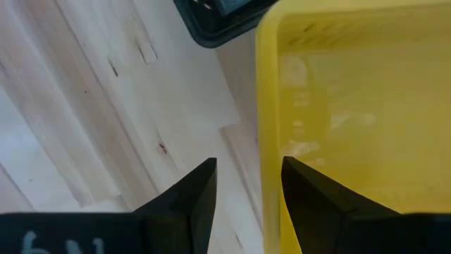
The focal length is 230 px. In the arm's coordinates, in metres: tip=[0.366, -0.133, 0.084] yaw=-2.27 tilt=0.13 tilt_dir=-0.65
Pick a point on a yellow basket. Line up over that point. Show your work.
Yellow basket: at (352, 106)
Where the gripper would land: (242, 126)
Error right in the picture ≈ 0.072 m
Error up in the picture ≈ 0.023 m
Picture right, in the arm's axes = (cos(yaw), sin(yaw)) = (cos(-2.27), sin(-2.27)) = (-0.644, -0.765)
Picture up, in the arm's axes = (-sin(yaw), cos(yaw)) = (0.765, -0.644)
Move = error right * picture right + error up * picture up = 0.072 * (-0.644, -0.765) + 0.023 * (0.765, -0.644) = (-0.029, -0.070) m
New position = tip + move = (0.366, -0.133) + (-0.029, -0.070) = (0.337, -0.203) m
Length of the move = sqrt((-0.029)^2 + (-0.070)^2) = 0.076 m
Already lined up (within 0.02 m)? 0.076 >= 0.02, so no
